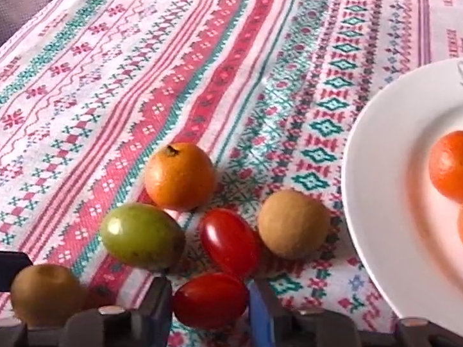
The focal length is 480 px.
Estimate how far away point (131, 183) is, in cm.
23.9
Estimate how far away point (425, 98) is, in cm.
23.5
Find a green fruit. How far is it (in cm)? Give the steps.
Pixel: (144, 236)
Endpoints: (100, 225), (184, 247)
Span in pixels = √((184 − 100)² + (247 − 225)²) = 87 px
Real span ≈ 3.7 cm
Depth = focal length × real span ÷ span in pixels = 480 × 3.7 ÷ 87 = 20.4 cm
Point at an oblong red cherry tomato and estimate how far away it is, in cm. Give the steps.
Pixel: (230, 242)
Endpoints: (203, 215), (256, 268)
Span in pixels = √((256 − 203)² + (268 − 215)²) = 75 px
Real span ≈ 3.2 cm
Depth = focal length × real span ÷ span in pixels = 480 × 3.2 ÷ 75 = 20.5 cm
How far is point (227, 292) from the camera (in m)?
0.14
